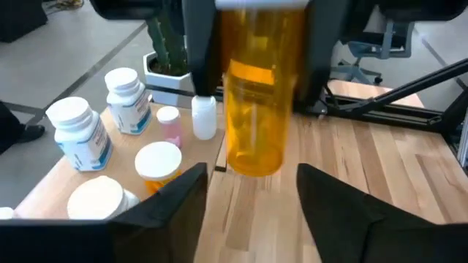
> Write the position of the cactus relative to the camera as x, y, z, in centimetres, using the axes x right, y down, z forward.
[-13.7, -14.3, 49.5]
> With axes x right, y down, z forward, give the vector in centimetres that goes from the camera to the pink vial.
[-8.3, -2.2, 29.3]
